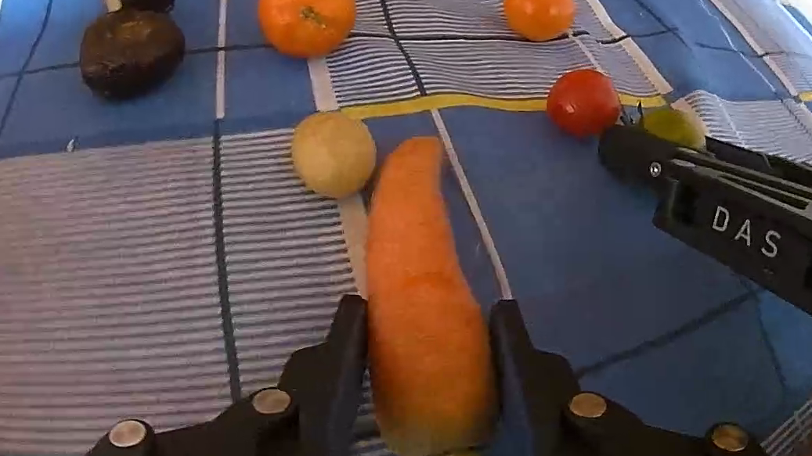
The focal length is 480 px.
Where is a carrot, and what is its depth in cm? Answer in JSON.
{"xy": [432, 376], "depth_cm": 9.4}
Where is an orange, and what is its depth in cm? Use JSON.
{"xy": [537, 1], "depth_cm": 21.2}
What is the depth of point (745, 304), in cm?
14.3
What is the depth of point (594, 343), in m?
0.13
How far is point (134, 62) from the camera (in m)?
0.15
